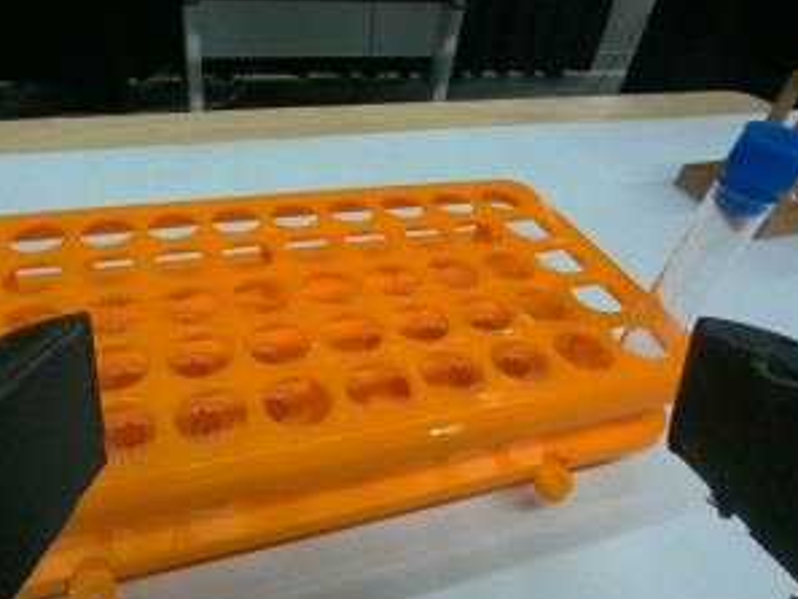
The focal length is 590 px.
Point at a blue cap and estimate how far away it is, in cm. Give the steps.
Location: (772, 157)
Endpoints: (738, 145), (795, 179)
Apparent size = sqrt((795 - 738)^2 + (179 - 145)^2) = 66 px
Physical size ≈ 1.5 cm
Depth = focal length * physical size / apparent size = 590 * 1.5 / 66 = 13.4 cm
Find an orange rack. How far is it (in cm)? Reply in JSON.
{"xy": [364, 363], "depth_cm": 16.5}
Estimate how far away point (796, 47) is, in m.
1.11
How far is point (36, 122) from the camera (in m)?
0.42
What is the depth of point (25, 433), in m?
0.07
